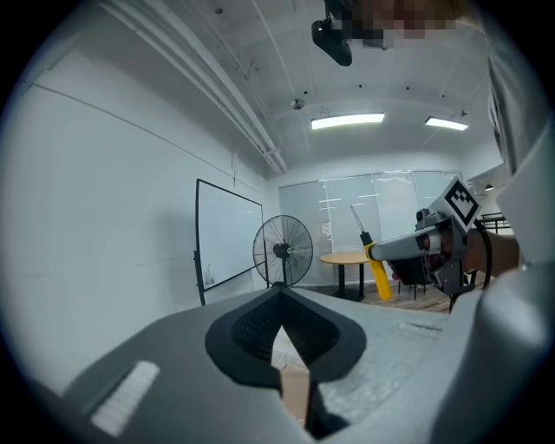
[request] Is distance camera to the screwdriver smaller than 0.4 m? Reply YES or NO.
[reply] YES
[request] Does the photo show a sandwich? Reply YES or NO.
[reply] NO
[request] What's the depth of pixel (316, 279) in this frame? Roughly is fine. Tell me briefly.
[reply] The camera is 2.7 m from pixel (316, 279).
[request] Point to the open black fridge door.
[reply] No open black fridge door in view, so I can't say.
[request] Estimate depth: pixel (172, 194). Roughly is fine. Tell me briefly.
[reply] Approximately 1.0 m.
